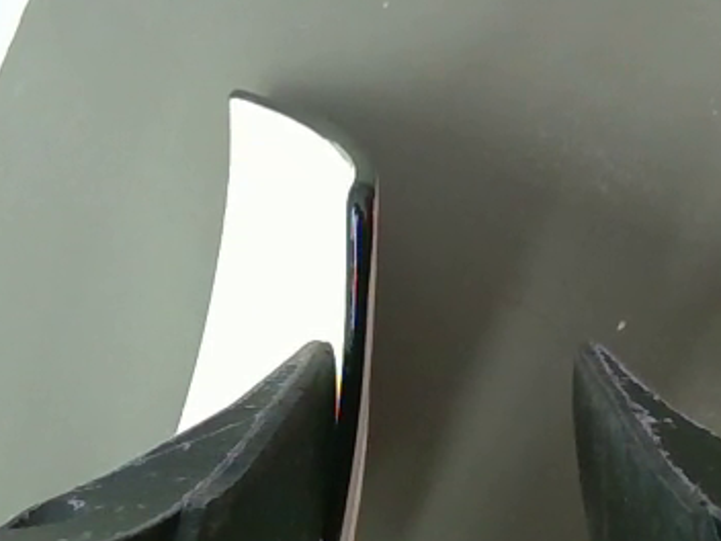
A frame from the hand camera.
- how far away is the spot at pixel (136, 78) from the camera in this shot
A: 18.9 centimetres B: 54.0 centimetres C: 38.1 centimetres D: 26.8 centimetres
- C
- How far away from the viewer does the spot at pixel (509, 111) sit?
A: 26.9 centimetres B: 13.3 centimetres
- A
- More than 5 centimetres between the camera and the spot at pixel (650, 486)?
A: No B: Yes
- B
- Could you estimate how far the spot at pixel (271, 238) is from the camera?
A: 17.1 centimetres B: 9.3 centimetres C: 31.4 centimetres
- C
